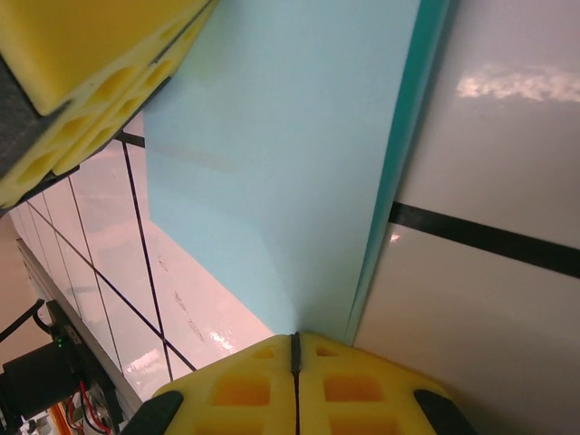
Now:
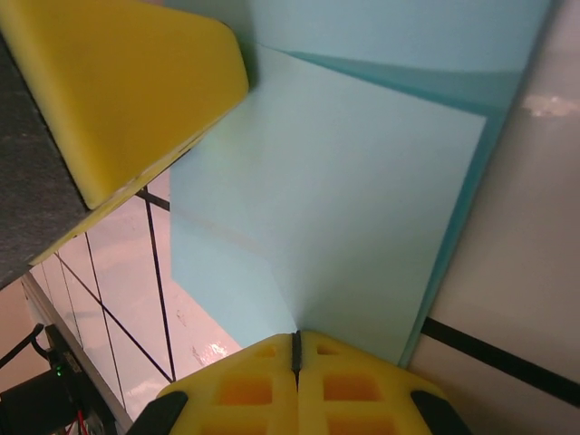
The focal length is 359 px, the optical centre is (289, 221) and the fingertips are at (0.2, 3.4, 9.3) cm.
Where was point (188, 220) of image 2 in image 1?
[165, 156]
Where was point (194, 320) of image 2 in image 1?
[176, 263]
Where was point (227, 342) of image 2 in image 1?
[213, 285]
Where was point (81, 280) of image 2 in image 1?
[74, 247]
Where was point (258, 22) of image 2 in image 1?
out of view
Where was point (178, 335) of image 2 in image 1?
[161, 283]
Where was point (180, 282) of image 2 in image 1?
[159, 222]
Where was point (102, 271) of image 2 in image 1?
[95, 245]
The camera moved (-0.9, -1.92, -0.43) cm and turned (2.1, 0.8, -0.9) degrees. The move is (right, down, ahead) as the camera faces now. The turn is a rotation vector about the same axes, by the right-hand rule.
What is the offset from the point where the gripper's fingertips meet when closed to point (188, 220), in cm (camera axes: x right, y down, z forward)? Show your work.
Match in image 1: (165, 156)
Lens distortion: small
Without the rotation = (165, 156) rotated by (-2.1, -0.8, 0.9) degrees = (161, 167)
Parallax in y = 167 - 220 = -53 px
Pixels from centre = 167 - 221 = -54 px
Depth = (focal length * move down - pixels from centre * move ahead) / parallax = (359 * (-1.92) - (-54) * (-0.43)) / (-53) = (-689.28 - 23.22) / (-53) = -712.5 / (-53) = 13.4 cm
Right of the camera = (x - centre x) * depth / focal length = (188 - 289) * 13.4 / 359 = -3.8 cm
Down from the camera = (y - centre y) * depth / focal length = (220 - 221) * 13.4 / 359 = 0.0 cm
From the fingertips = (right, down, depth) - fingertips = (-3.8, 0.0, 13.4) - (0.2, 3.4, 9.3) = (-4.0, -3.4, 4.1) cm
Between the fingers? no
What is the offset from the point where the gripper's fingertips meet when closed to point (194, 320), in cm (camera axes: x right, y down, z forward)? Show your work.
Match in image 1: (176, 263)
Lens distortion: small
Without the rotation = (176, 263) rotated by (-2.1, -0.8, 0.9) degrees = (169, 275)
Parallax in y = 275 - 320 = -45 px
Pixels from centre = 275 - 221 = 54 px
Depth = (focal length * move down - pixels from centre * move ahead) / parallax = (359 * (-1.92) - 54 * (-0.43)) / (-45) = (-689.28 - (-23.22)) / (-45) = -666.06 / (-45) = 14.8 cm
Right of the camera = (x - centre x) * depth / focal length = (194 - 289) * 14.8 / 359 = -3.9 cm
Down from the camera = (y - centre y) * depth / focal length = (320 - 221) * 14.8 / 359 = 4.1 cm
From the fingertips = (right, down, depth) - fingertips = (-3.9, 4.1, 14.8) - (0.2, 3.4, 9.3) = (-4.1, 0.7, 5.5) cm
Between the fingers? no
